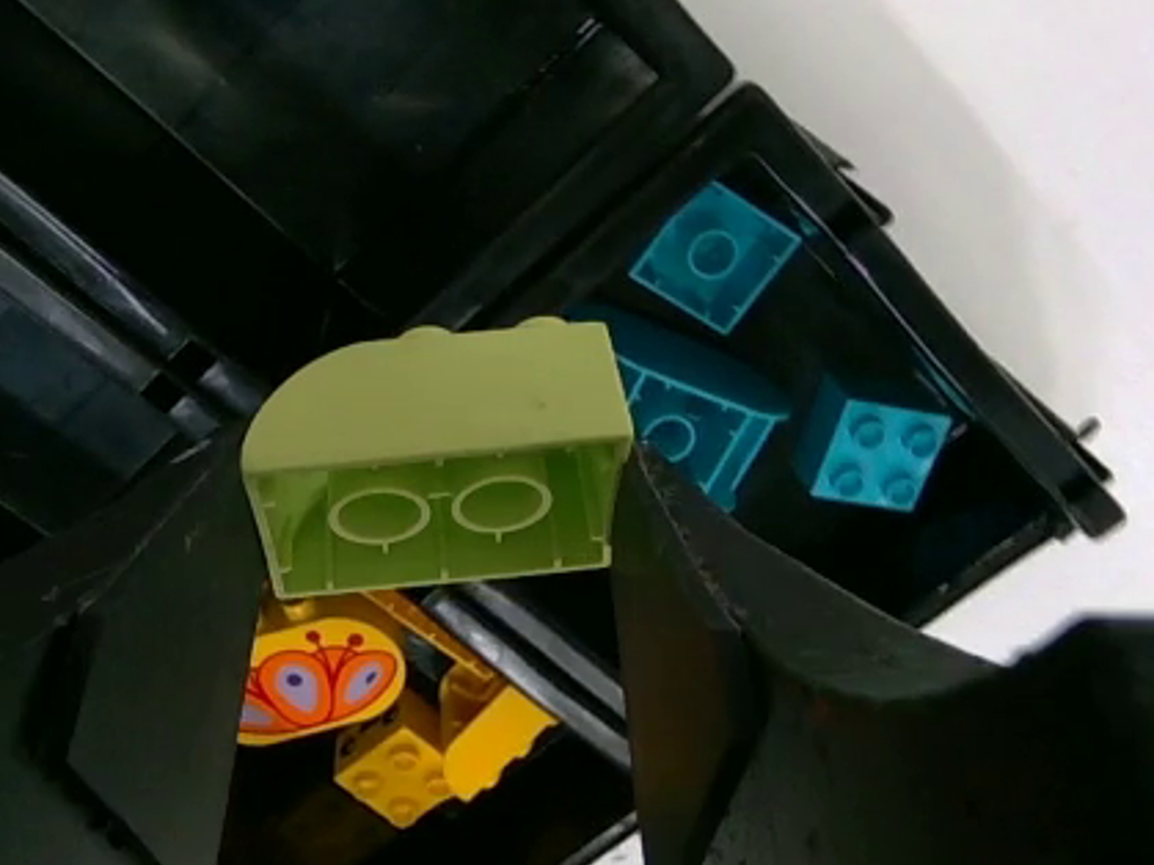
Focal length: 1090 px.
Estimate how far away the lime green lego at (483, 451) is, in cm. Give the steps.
Real size: about 4.8 cm
Endpoints: (242, 473), (632, 439)
Size in the image = sqrt((632 - 242)^2 + (473 - 439)^2) = 391 px
Distance = focal length * real size / size in the image = 1090 * 4.8 / 391 = 13.4 cm
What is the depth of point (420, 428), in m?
0.14
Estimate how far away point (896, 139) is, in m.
0.29
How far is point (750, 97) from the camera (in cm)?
20.1
